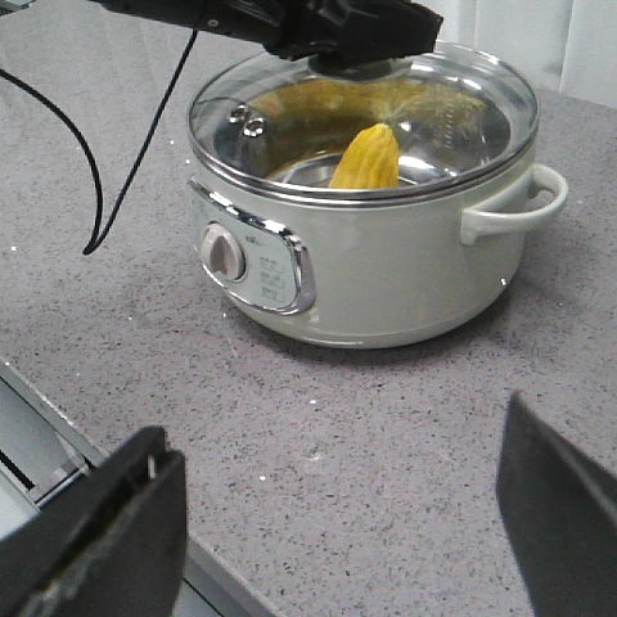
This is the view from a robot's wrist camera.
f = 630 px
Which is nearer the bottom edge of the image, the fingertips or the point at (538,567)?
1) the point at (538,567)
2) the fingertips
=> 1)
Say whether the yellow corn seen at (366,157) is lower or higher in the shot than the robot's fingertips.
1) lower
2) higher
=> 2)
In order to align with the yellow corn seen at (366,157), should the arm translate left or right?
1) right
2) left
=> 1)
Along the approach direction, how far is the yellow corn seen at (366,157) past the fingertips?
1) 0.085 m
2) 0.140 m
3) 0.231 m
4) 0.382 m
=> 4)
